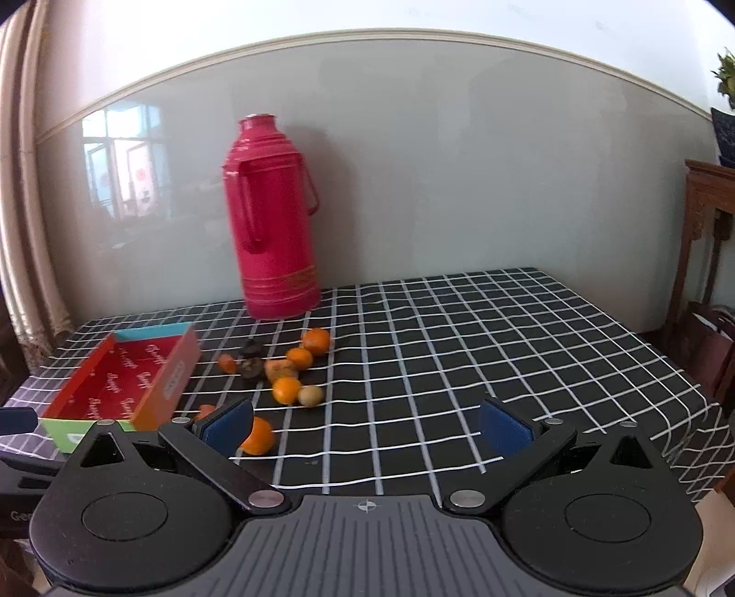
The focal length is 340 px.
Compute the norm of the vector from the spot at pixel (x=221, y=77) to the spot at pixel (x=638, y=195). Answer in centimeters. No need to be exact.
107
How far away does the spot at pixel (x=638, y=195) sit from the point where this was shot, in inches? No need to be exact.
27
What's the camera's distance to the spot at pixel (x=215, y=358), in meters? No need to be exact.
0.48
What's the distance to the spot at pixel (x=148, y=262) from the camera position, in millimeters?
672
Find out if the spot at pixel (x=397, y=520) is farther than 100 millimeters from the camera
no
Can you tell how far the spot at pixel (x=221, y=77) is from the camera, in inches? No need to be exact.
21
